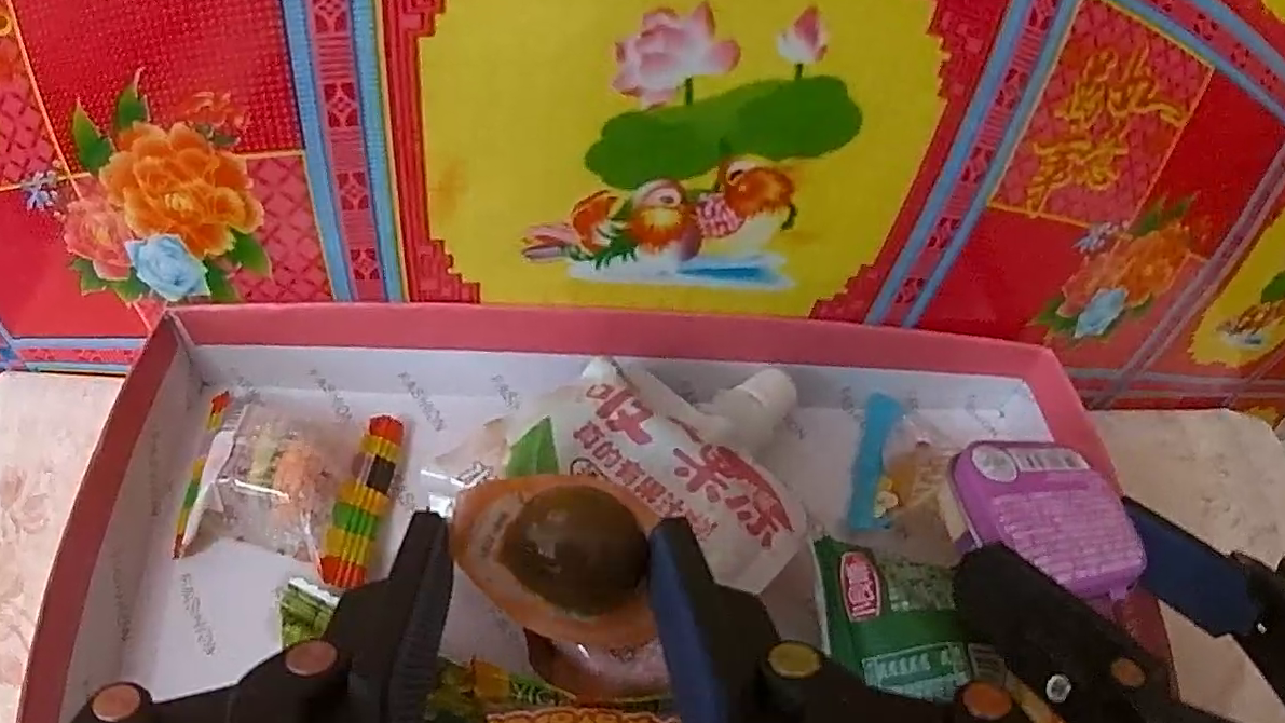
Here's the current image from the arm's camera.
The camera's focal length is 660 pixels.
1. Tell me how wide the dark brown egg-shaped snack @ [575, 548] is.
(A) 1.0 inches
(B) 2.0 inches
A
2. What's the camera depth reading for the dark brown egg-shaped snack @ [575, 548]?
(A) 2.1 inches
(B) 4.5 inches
B
